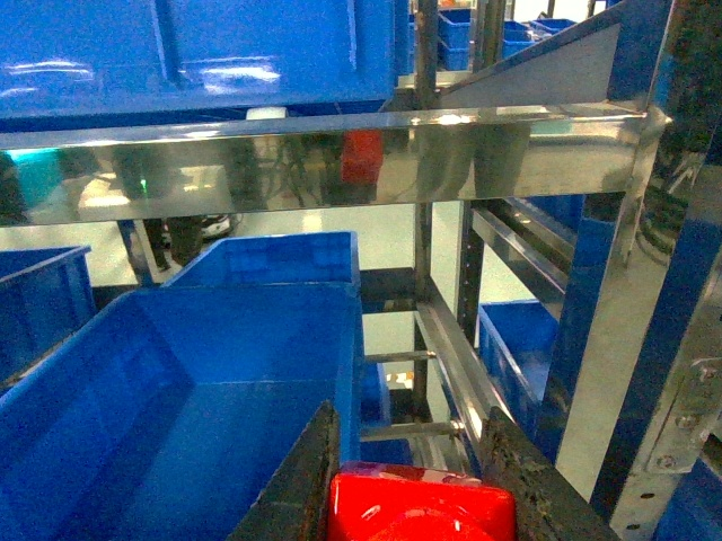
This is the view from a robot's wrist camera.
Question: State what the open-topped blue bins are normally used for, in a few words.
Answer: Storing and carrying items

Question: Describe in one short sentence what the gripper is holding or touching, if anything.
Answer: The gripper appears to be holding a shiny red object at the bottom of the view.

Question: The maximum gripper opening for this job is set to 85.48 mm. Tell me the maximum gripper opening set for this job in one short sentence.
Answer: The maximum gripper opening is set to 85.48 mm.

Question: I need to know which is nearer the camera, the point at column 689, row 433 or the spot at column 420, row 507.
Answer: the spot at column 420, row 507

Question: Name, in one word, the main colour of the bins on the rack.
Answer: Blue

